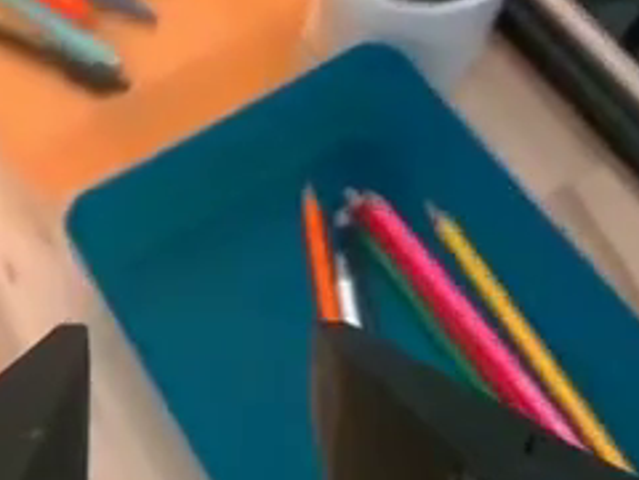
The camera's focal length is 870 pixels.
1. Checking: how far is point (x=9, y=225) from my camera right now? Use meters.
0.452
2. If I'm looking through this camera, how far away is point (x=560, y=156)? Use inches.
19.6
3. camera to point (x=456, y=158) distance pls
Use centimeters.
43.9
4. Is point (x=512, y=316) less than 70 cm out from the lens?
Yes
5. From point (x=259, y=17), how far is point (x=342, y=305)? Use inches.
7.3
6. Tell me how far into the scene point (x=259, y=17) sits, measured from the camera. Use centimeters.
51.5
